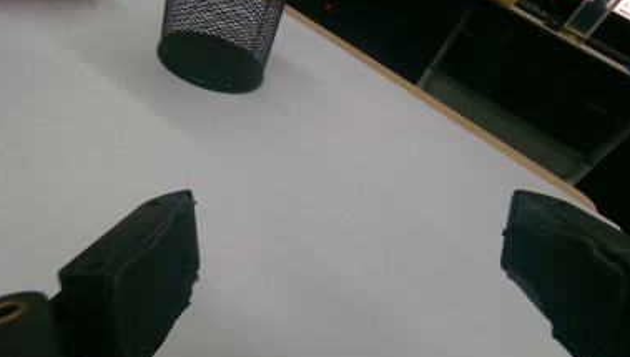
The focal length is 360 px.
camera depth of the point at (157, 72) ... 25.7 cm.
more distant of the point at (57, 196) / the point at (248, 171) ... The point at (248, 171).
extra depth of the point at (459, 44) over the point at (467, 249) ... 131.5 cm.
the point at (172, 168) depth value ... 19.7 cm.
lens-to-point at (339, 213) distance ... 22.2 cm.
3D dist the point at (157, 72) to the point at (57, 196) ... 12.9 cm.
